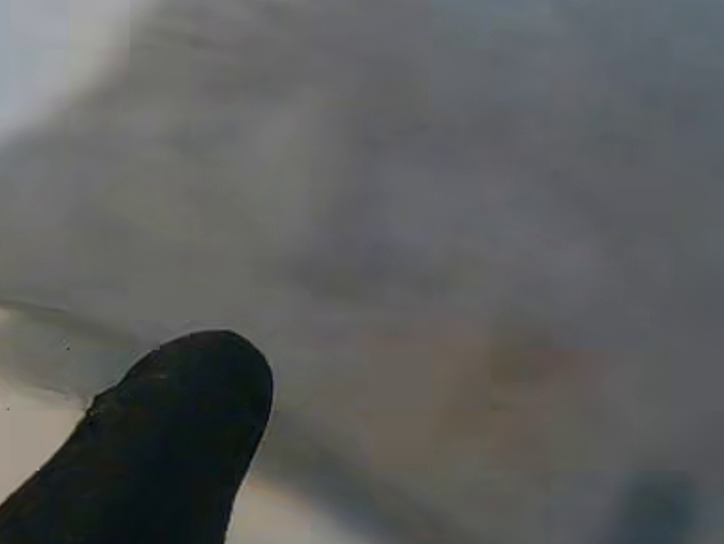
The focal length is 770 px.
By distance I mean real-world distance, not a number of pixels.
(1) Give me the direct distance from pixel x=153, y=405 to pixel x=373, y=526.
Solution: 5.9 inches
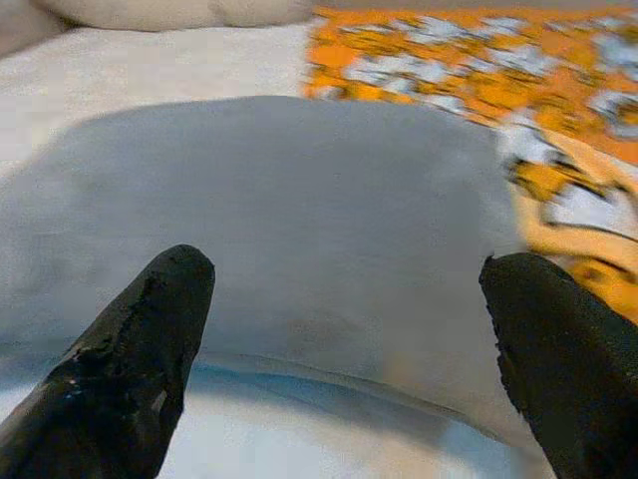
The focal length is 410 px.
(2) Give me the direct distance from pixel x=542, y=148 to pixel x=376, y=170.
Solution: 10.3 inches
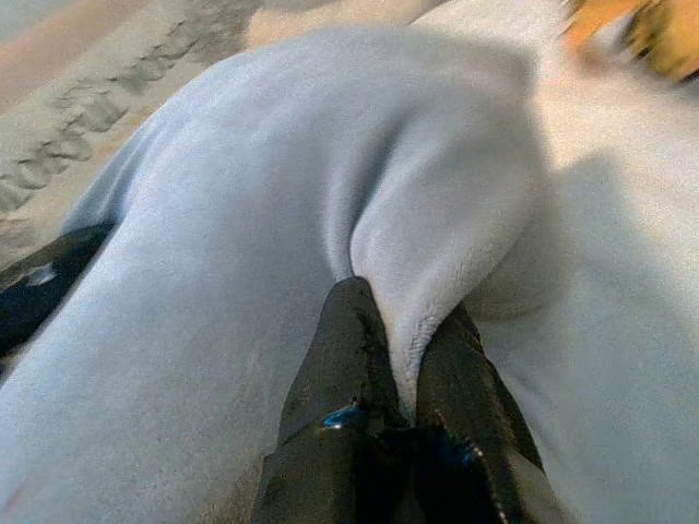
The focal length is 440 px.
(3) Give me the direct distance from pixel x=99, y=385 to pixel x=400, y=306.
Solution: 2.4 inches
